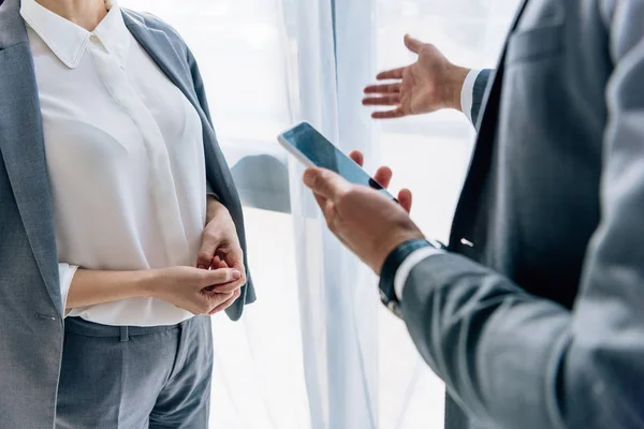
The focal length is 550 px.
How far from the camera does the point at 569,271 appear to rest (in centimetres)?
50

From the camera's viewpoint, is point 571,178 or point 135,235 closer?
point 571,178

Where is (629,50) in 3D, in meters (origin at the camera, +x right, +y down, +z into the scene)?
(0.21, -0.11, 0.38)

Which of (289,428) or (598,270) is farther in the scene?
(289,428)

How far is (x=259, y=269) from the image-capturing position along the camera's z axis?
56.8 inches

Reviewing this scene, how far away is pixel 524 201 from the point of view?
506mm

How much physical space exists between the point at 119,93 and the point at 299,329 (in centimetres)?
74

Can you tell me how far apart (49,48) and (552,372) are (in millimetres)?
934

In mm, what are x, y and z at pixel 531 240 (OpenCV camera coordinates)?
(193, 24, 508)

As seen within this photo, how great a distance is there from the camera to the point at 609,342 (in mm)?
359

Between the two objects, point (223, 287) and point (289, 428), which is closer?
point (223, 287)

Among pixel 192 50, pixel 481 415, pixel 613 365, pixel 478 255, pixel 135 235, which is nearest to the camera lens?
pixel 613 365

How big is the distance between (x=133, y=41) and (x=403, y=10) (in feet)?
1.73

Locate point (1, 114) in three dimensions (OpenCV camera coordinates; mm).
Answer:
(-503, -158, 870)

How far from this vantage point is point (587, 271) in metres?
0.39

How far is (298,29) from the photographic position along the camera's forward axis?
1.16 meters

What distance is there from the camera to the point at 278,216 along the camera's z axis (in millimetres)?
1390

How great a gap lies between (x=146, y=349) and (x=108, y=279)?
167 mm

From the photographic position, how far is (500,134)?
1.76ft

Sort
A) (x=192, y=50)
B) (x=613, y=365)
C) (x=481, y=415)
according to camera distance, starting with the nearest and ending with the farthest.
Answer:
(x=613, y=365)
(x=481, y=415)
(x=192, y=50)

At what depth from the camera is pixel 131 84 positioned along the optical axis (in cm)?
103

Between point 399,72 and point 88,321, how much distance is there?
727 millimetres

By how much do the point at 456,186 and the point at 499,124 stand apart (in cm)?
56
